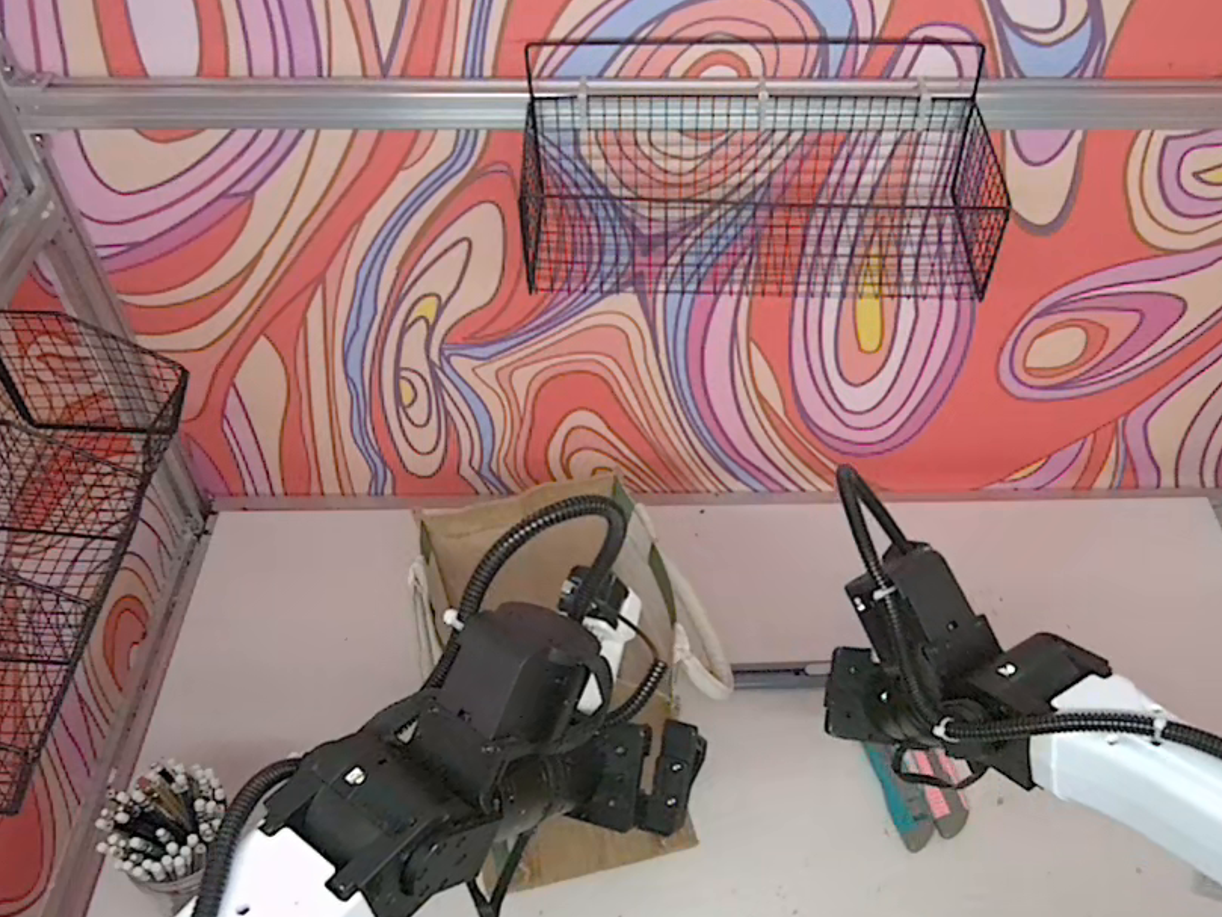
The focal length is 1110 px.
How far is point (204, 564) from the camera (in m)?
1.200
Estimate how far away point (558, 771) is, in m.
0.604
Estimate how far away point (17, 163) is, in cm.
92.1
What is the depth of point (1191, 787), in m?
0.536
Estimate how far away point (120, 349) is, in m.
0.846
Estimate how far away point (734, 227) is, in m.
1.025
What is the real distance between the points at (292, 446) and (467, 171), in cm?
39.0
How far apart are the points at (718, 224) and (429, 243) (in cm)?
26.9
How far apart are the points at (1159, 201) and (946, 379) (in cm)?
25.3
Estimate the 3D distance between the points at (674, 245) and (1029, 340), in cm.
37.5
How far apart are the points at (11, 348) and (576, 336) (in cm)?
50.0
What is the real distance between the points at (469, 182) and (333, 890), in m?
0.717
